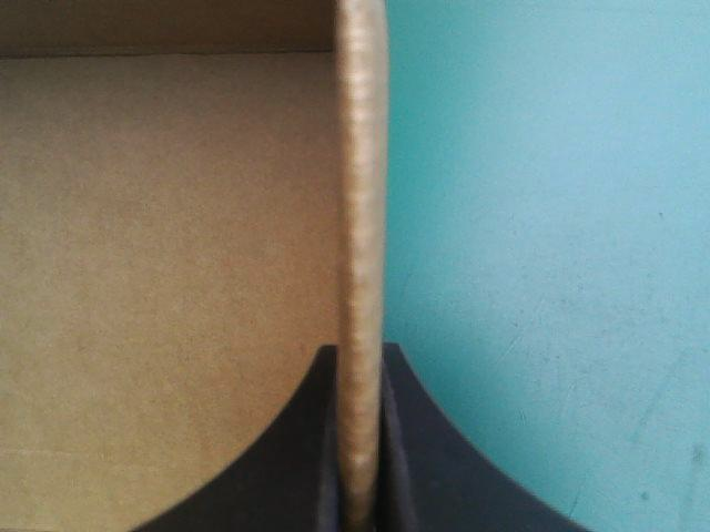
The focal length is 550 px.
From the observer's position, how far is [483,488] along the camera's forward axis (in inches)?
2.71

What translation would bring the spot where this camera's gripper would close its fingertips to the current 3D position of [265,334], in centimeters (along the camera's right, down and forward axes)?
(-2.9, -0.3, 4.9)

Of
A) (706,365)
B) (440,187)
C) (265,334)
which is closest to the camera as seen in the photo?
(265,334)

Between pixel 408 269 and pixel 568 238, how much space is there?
0.107 metres

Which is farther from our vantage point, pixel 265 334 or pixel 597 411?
pixel 597 411

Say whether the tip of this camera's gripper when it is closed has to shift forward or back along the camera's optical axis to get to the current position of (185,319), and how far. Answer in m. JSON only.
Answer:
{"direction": "forward", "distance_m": 0.051}

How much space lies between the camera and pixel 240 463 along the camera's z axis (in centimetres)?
7.3

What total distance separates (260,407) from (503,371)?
0.213 metres

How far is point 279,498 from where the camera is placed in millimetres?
65

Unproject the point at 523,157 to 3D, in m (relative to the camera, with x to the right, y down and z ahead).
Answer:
(0.119, -0.058, 0.385)

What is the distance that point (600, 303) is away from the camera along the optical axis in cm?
34.3

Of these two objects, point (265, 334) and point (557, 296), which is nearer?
point (265, 334)

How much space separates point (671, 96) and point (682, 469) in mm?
232

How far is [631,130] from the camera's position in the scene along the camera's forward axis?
370 mm

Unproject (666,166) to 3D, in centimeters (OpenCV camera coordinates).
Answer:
(20.2, -4.8, 35.7)

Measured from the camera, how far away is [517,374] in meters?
0.343

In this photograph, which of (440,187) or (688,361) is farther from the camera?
(440,187)

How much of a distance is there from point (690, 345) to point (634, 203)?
0.093m

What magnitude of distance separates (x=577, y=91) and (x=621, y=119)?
0.118ft

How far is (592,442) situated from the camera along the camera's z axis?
32.0cm

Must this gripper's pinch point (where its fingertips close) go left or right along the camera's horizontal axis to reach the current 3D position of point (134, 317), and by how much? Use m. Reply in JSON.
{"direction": "left", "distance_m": 0.071}

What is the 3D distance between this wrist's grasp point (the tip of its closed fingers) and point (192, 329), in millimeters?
73

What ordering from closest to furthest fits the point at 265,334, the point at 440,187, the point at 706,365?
the point at 265,334, the point at 706,365, the point at 440,187

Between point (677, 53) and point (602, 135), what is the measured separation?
74 millimetres

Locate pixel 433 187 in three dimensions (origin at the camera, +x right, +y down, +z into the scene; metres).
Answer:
(0.058, -0.038, 0.397)

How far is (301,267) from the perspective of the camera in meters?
0.167

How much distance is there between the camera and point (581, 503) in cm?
31.1
